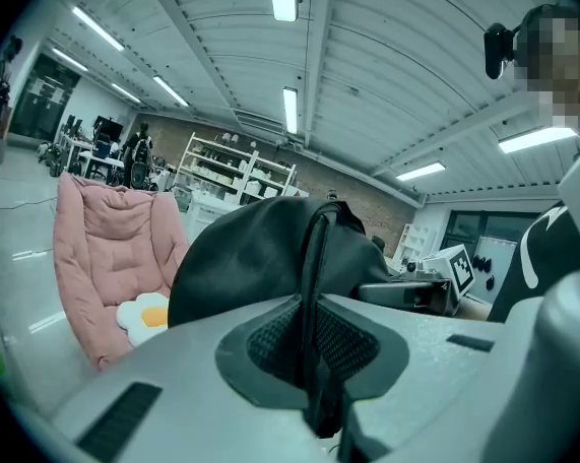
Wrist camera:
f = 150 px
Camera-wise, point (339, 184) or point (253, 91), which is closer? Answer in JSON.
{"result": "point (253, 91)"}
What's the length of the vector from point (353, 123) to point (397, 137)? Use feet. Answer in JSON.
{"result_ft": 2.8}
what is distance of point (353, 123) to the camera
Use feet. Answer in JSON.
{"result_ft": 7.5}
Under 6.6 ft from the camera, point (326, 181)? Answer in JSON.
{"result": false}
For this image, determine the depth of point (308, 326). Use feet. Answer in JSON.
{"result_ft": 0.3}
